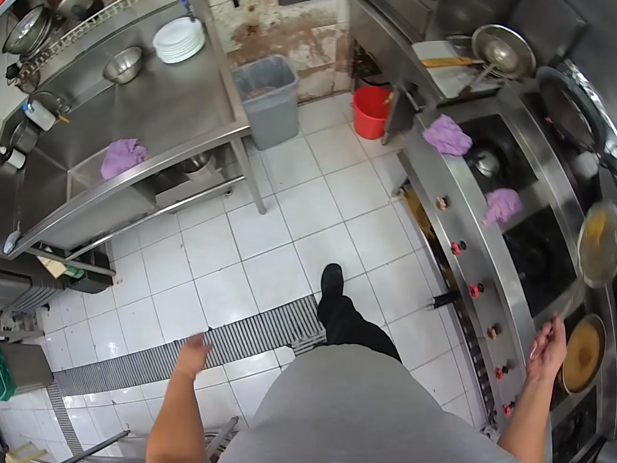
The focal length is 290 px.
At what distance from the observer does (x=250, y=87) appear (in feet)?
4.581

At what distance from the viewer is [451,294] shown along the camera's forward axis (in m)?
1.286

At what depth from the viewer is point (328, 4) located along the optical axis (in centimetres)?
110.6

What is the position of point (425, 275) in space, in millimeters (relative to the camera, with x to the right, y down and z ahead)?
(667, 251, 1539)

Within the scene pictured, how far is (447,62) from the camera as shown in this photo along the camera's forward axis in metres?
0.792

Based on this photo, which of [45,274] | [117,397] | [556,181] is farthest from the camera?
[117,397]

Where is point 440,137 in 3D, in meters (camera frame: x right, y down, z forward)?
(0.426, -0.302, 0.824)

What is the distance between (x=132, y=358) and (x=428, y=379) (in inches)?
74.02

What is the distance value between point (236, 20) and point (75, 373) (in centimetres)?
255.3

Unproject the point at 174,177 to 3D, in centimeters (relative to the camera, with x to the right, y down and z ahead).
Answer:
(-67.0, -27.1, 131.1)

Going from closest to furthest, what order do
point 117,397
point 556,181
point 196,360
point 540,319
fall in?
point 196,360, point 540,319, point 556,181, point 117,397

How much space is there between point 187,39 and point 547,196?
1.492m

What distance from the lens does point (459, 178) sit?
84.1cm

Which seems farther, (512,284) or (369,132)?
(369,132)

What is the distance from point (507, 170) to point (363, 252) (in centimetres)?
94.0

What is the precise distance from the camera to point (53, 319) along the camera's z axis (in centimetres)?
153.9

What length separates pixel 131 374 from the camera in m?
1.531

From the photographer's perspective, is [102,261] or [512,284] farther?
[102,261]

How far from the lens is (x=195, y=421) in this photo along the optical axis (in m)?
0.442

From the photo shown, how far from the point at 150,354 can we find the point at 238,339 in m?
0.648

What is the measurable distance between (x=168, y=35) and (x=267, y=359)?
1617mm

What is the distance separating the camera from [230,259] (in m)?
1.593

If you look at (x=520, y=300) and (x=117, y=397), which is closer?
(x=520, y=300)
